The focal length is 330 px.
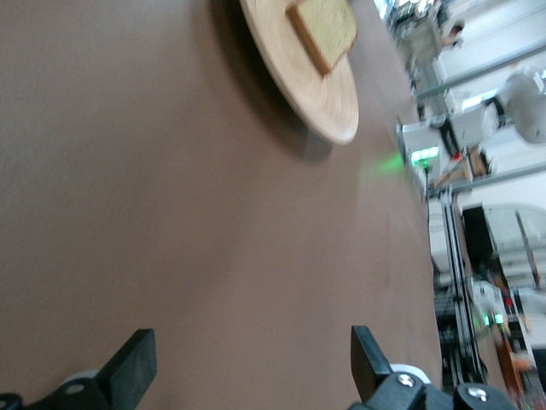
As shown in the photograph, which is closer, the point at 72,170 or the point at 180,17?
the point at 72,170

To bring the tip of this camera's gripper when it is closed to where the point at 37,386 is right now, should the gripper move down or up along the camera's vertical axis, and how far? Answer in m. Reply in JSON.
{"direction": "down", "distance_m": 0.025}

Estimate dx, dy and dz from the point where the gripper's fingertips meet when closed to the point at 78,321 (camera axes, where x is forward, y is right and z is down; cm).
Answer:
(1.7, -9.9, 0.0)

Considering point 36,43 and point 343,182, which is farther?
point 343,182

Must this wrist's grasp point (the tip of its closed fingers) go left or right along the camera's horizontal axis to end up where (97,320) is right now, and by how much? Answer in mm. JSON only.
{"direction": "left", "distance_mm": 93}

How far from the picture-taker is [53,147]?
19.4 cm

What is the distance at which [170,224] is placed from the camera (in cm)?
24.8

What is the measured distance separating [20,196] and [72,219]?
28 mm

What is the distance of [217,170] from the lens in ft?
1.002

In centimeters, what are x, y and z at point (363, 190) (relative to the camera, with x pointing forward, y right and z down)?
(62.3, 16.4, -3.4)

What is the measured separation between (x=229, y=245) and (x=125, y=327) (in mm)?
113

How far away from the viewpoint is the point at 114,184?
220 mm

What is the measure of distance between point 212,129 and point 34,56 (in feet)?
0.479

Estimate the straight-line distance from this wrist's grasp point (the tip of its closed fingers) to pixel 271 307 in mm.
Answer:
159

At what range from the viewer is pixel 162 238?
0.786 ft

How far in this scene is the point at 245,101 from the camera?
1.221 feet

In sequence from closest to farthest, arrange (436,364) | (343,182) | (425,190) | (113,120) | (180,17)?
(113,120) < (180,17) < (343,182) < (436,364) < (425,190)

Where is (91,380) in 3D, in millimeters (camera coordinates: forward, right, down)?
(109, -61, 57)

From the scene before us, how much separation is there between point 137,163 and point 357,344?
19.1cm

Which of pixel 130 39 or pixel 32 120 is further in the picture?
pixel 130 39

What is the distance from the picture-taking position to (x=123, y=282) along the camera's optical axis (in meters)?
0.208

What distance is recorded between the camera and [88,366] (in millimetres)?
180

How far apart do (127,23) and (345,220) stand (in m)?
0.380

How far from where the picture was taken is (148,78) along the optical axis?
0.267 m

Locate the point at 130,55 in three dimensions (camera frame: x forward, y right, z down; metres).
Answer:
(0.257, -0.114, -0.120)

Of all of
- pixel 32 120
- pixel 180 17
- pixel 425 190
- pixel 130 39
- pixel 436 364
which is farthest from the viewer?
pixel 425 190

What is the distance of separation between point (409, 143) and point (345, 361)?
0.755 m
